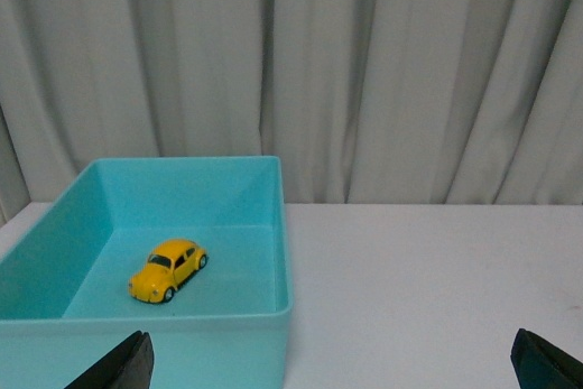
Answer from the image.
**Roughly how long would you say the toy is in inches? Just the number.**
3.5

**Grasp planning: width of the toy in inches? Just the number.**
1.9

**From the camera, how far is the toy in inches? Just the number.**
18.7

